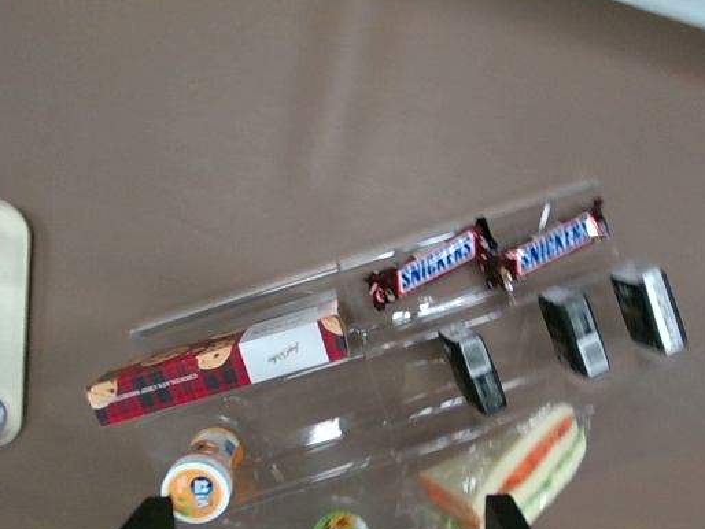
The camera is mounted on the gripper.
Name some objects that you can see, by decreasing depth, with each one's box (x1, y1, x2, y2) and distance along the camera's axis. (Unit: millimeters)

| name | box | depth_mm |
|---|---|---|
| Snickers candy bar | [365, 226, 490, 311] | 540 |
| Snickers candy bar | [499, 199, 609, 285] | 537 |
| red plaid cookie box | [86, 300, 348, 425] | 475 |
| small black box | [439, 323, 506, 414] | 454 |
| small black box | [610, 262, 687, 355] | 454 |
| small black box | [539, 286, 609, 377] | 450 |
| white cap bottle | [160, 428, 243, 524] | 429 |

